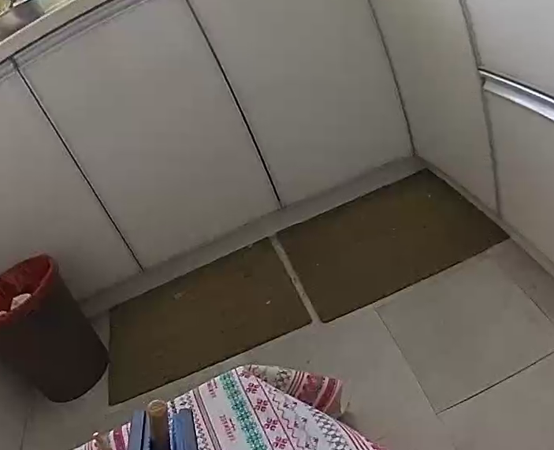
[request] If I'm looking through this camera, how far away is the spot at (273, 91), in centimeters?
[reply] Its depth is about 112.9 cm.
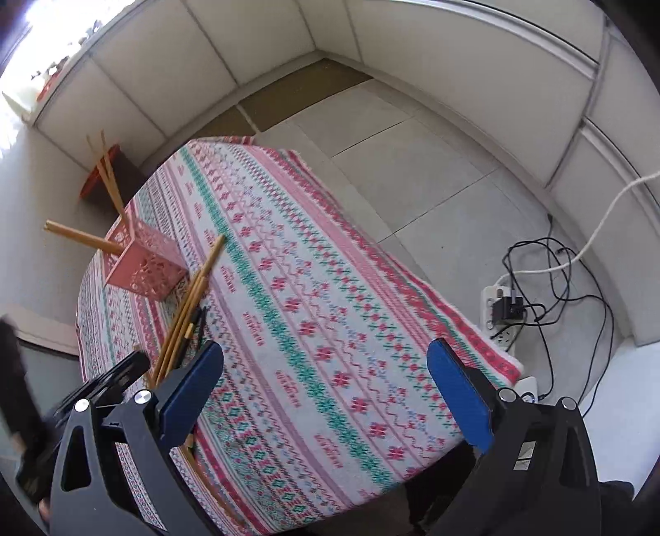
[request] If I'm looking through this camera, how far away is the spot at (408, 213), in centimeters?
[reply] Its depth is about 53.6 cm.
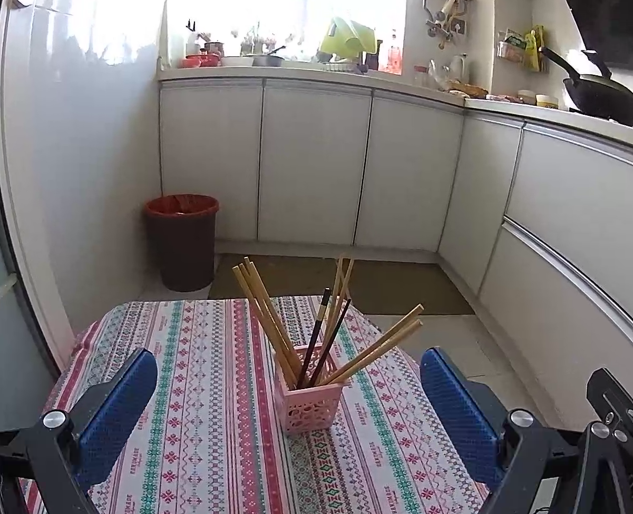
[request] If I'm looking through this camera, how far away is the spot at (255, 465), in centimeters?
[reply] Its depth is about 33.6 cm.
